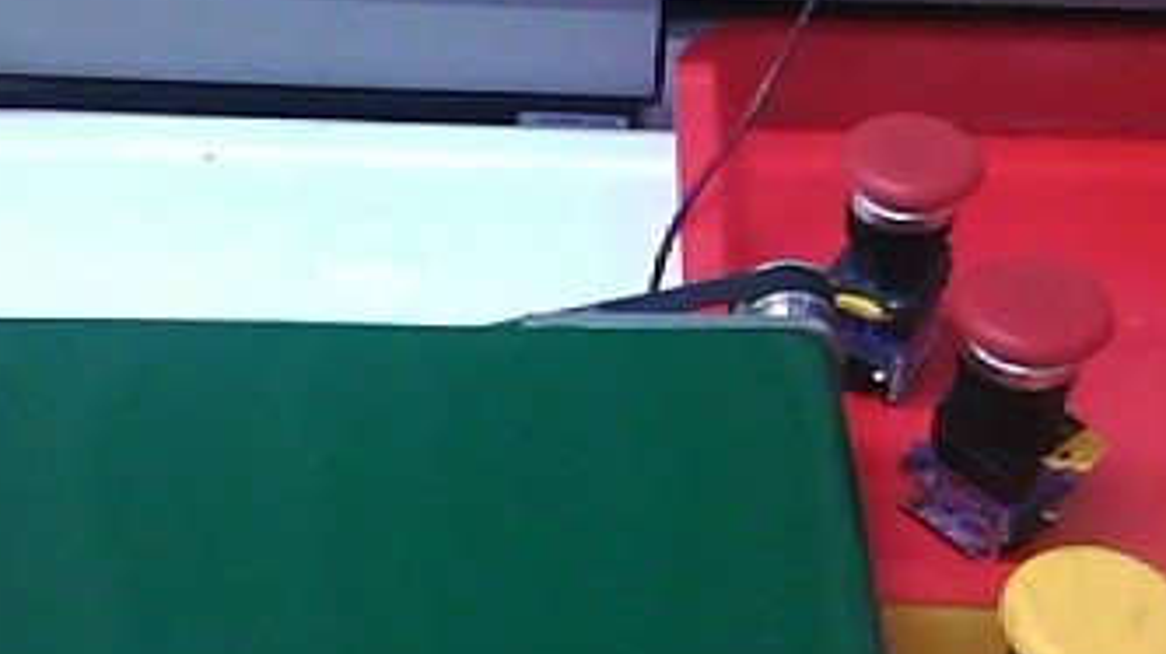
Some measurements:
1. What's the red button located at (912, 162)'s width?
0.035 meters
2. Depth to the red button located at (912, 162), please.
0.456 meters
